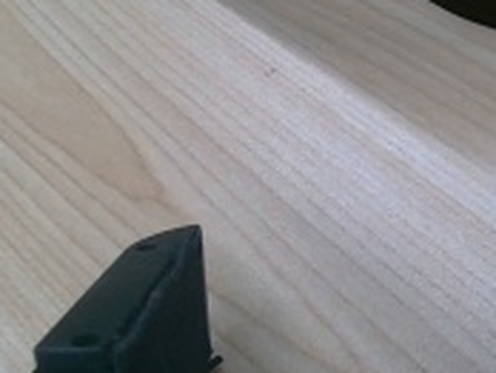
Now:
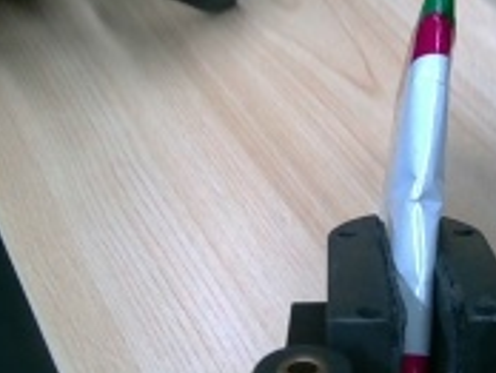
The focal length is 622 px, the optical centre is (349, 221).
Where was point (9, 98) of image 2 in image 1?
out of view
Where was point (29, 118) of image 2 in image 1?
out of view
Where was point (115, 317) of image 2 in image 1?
out of view
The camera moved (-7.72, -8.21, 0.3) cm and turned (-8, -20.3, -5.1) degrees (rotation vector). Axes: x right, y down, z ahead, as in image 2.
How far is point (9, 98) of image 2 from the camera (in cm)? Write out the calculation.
In image 1: out of view, so can't triangulate
Estimated depth ≈ 23.6 cm
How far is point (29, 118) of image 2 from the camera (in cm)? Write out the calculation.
In image 1: out of view, so can't triangulate
Estimated depth ≈ 22.8 cm
